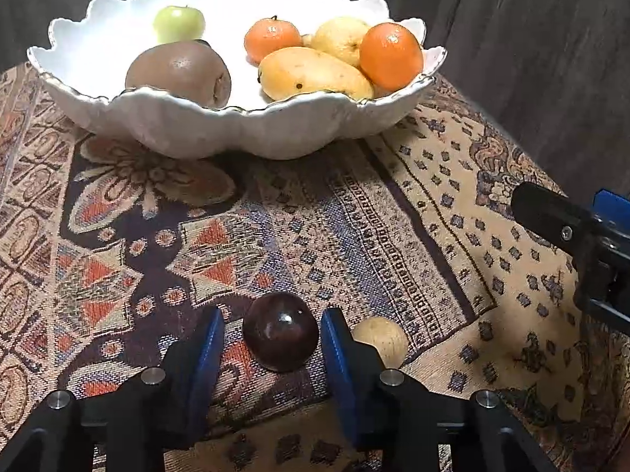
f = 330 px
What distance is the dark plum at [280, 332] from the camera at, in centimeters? 10.6
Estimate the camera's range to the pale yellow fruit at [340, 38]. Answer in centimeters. 19.1
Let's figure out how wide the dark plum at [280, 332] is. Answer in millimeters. 26
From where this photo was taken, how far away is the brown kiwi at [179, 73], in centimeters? 14.8
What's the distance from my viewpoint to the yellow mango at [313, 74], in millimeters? 178
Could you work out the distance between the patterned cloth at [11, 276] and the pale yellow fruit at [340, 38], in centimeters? 24.3
